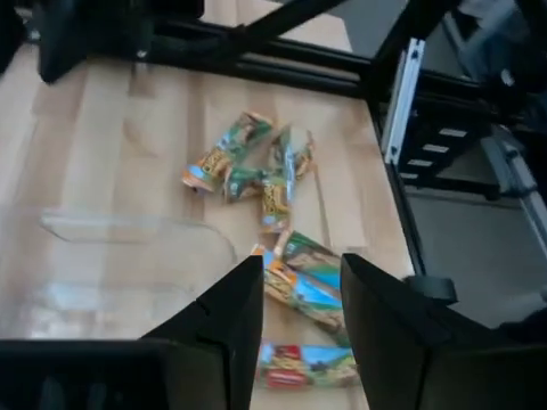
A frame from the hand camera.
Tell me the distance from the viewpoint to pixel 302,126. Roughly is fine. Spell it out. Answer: Forty-eight centimetres.
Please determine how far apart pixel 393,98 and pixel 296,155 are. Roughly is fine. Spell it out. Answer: Seventeen centimetres.
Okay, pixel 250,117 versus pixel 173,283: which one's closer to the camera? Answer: Pixel 173,283.
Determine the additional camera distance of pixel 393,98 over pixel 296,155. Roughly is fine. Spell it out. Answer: Seven centimetres.
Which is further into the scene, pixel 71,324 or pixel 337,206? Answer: Pixel 337,206.
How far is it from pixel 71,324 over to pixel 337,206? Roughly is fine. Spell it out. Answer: Twenty-nine centimetres.
